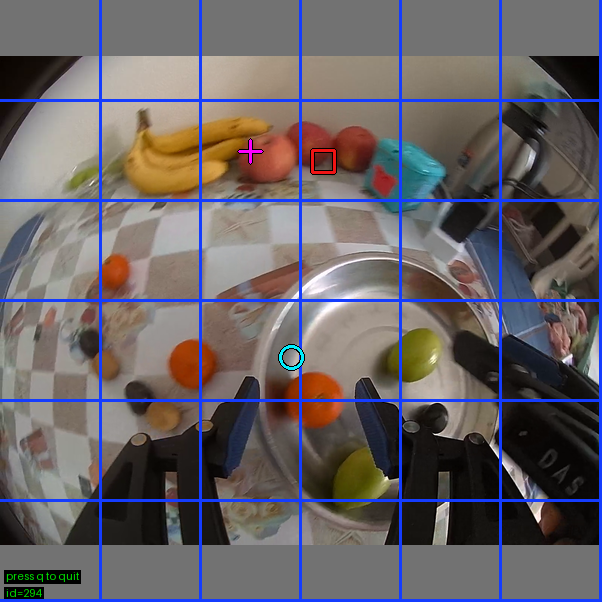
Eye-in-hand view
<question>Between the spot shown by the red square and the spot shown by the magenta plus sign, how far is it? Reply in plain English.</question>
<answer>That's roughly 130 mm.</answer>
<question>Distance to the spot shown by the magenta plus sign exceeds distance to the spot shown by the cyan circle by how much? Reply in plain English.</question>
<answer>Roughly 46 mm.</answer>
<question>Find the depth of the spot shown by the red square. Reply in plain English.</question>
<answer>It's about 296 mm away.</answer>
